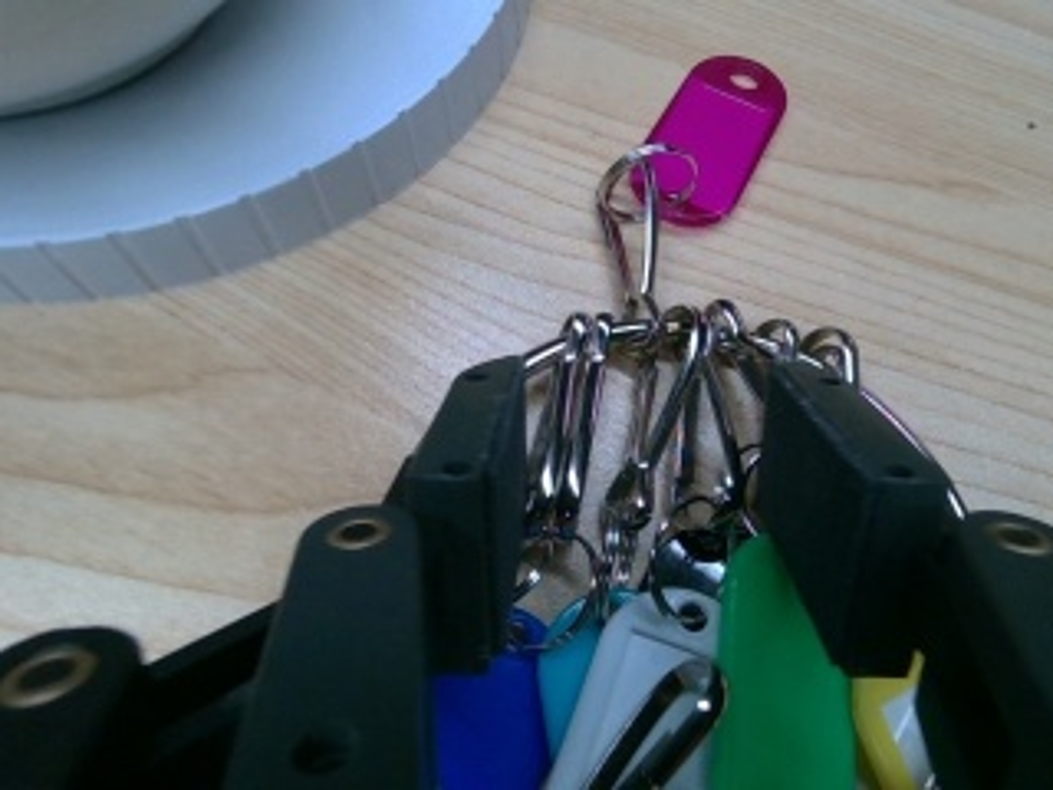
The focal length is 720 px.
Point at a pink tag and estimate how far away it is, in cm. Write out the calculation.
Location: (725, 106)
Endpoints: (664, 116), (754, 163)
Apparent size = √((754 - 664)² + (163 - 116)²) = 102 px
Real size ≈ 2.1 cm
Distance from the camera = focal length · real size / apparent size = 720 · 2.1 / 102 = 14.8 cm
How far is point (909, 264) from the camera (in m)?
0.137
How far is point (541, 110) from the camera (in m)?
0.146
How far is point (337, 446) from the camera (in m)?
0.114
